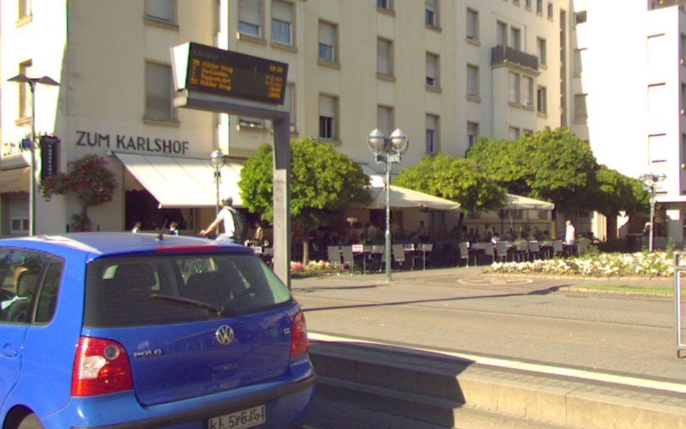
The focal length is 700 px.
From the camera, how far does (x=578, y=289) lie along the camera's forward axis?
14.9 meters

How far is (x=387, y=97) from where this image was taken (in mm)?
34932

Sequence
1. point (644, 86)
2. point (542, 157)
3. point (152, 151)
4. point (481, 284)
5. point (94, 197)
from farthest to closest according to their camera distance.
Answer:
point (644, 86) → point (542, 157) → point (152, 151) → point (94, 197) → point (481, 284)

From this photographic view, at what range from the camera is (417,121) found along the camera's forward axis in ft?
120

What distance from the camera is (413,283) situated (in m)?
17.9

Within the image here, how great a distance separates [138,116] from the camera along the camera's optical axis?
25264mm

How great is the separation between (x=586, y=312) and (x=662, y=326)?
75.0 inches

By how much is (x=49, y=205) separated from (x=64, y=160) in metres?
1.79

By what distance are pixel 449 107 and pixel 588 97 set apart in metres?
15.3

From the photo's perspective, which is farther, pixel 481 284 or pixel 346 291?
pixel 481 284

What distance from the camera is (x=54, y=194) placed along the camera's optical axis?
74.8 ft

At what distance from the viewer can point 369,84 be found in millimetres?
34015

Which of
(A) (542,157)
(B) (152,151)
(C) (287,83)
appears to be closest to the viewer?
(C) (287,83)

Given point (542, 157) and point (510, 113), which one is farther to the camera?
point (510, 113)

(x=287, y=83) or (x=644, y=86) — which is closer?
(x=287, y=83)

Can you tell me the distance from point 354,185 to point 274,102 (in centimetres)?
1249

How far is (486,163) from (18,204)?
21.5 m

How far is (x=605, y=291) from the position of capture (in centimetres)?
1420

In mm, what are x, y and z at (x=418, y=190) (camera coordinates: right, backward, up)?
(3085, -27847, 914)

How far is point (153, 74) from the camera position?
2600cm

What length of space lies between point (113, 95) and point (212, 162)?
14.4 feet

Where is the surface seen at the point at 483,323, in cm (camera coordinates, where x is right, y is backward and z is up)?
(182, -883, -136)

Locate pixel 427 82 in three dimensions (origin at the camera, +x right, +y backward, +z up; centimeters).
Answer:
(471, -3833, 710)
